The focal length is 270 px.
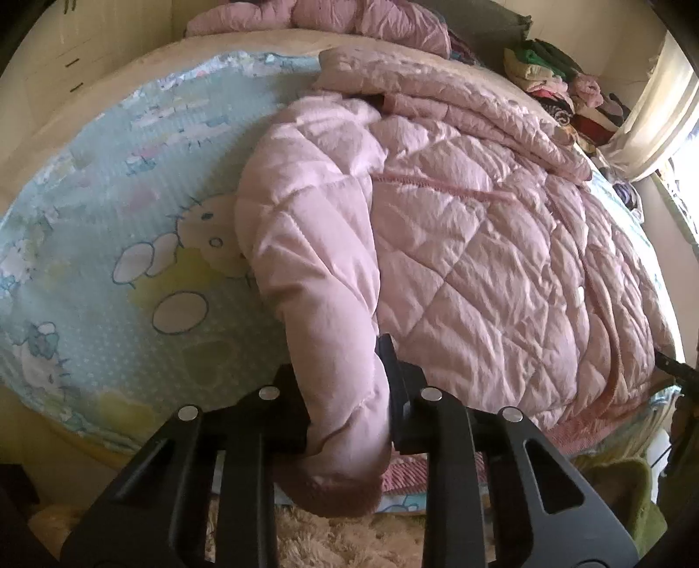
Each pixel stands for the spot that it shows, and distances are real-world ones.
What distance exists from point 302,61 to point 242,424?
1.859 feet

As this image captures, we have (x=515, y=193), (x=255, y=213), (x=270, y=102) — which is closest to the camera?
(x=255, y=213)

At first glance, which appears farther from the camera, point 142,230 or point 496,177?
point 496,177

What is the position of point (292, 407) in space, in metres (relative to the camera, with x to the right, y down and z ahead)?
(-0.017, 0.040, 0.074)

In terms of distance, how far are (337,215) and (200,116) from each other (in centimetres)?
26.3

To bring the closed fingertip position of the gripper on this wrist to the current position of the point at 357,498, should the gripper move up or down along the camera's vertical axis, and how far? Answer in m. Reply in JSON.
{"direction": "down", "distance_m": 0.030}

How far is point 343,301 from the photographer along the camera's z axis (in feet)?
0.300

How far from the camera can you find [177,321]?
123 millimetres

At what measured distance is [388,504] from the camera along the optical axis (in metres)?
0.099

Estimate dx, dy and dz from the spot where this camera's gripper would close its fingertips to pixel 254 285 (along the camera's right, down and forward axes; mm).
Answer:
(-52, -30, 12)

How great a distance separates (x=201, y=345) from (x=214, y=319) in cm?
1.6

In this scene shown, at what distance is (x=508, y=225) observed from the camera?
164mm

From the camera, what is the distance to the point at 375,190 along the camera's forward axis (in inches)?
6.41

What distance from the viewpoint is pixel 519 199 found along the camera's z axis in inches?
7.72

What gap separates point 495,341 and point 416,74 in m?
0.304

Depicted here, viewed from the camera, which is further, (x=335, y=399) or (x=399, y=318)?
(x=399, y=318)

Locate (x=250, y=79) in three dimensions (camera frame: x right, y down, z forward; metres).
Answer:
(-0.162, -0.328, 0.332)

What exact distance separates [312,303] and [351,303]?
1.4cm

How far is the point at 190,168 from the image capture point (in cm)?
18.2

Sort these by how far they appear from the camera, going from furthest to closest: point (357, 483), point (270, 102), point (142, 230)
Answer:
point (270, 102)
point (142, 230)
point (357, 483)

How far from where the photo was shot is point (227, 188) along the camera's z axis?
0.570 feet

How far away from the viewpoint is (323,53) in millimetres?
320

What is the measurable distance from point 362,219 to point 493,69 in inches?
81.93

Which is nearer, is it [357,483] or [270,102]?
[357,483]

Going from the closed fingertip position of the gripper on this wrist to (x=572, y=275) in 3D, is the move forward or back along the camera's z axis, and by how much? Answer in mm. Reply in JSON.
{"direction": "forward", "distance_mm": 31}

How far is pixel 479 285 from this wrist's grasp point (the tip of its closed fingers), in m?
0.079

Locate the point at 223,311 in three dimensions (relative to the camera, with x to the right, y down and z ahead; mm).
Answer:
(-66, 18, 132)
